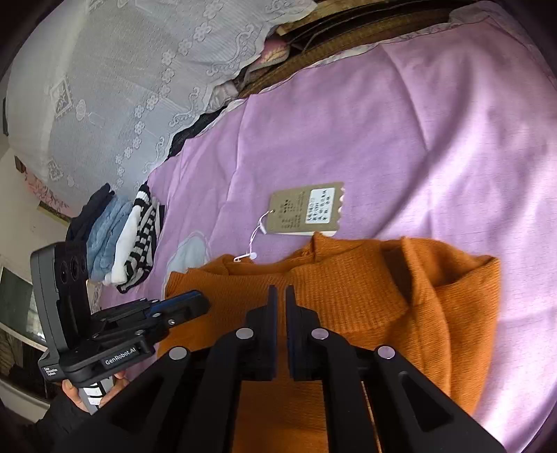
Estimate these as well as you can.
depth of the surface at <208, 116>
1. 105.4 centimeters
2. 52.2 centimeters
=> 2.
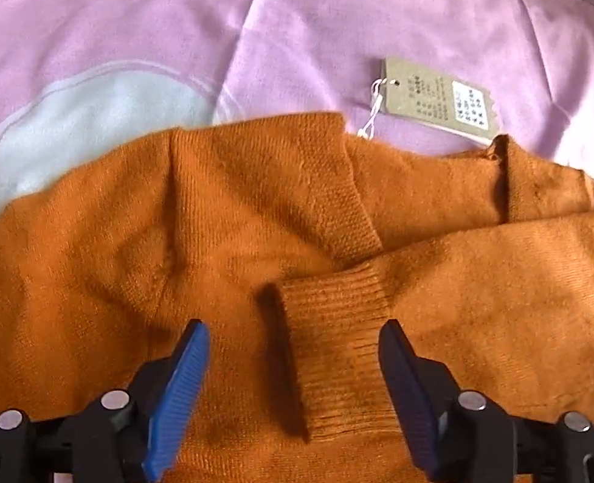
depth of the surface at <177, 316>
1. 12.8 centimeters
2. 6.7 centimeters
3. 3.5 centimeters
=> 1.
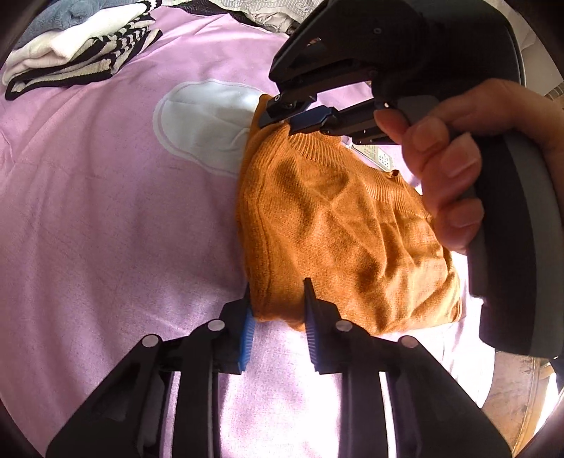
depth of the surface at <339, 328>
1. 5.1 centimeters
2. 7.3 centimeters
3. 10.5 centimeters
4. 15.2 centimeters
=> 2.
